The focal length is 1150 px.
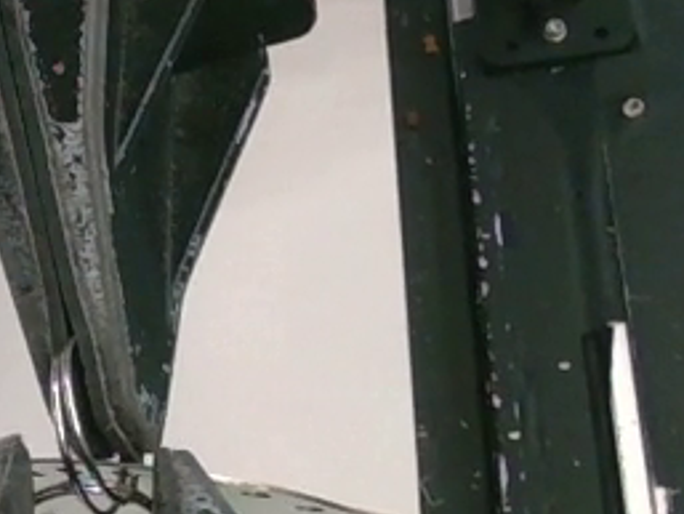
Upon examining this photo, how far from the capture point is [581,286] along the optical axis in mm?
548

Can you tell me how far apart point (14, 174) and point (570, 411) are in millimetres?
413

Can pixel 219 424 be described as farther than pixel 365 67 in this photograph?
No

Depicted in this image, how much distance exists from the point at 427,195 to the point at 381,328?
0.241 feet

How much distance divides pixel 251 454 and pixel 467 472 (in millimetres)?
97

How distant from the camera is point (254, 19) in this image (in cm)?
19.6

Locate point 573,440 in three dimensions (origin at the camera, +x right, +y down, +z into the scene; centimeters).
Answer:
(9.7, 8.0, 52.1)

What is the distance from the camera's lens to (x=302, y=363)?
55.1 cm

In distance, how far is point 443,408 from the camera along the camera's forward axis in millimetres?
538

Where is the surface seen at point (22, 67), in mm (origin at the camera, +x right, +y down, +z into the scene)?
(-41, -25, 145)

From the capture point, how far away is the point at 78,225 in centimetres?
14.5

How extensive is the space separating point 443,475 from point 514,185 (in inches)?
5.63

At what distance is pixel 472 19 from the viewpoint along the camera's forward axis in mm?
607

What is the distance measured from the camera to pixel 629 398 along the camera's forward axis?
525 mm

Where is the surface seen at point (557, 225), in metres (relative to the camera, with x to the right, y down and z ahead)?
(0.095, -0.014, 0.561)

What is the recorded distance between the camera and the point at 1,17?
0.144 m

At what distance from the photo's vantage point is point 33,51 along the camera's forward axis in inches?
5.66

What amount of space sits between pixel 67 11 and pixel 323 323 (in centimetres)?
42.0

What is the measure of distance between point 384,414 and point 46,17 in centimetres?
41.1

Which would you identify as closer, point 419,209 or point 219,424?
point 219,424
